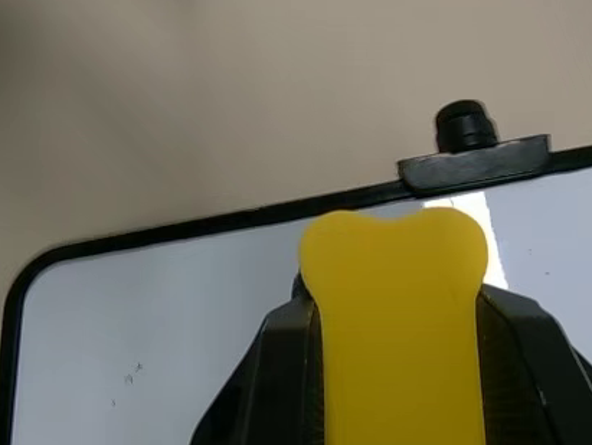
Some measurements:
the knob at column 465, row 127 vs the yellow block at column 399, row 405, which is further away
the knob
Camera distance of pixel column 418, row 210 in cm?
10.8 centimeters
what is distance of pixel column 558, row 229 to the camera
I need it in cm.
10.8 centimeters
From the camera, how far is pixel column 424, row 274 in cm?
9.3 centimeters
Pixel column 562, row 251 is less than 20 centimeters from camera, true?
yes
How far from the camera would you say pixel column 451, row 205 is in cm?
11.3 centimeters
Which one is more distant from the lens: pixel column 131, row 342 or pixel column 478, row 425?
pixel column 131, row 342
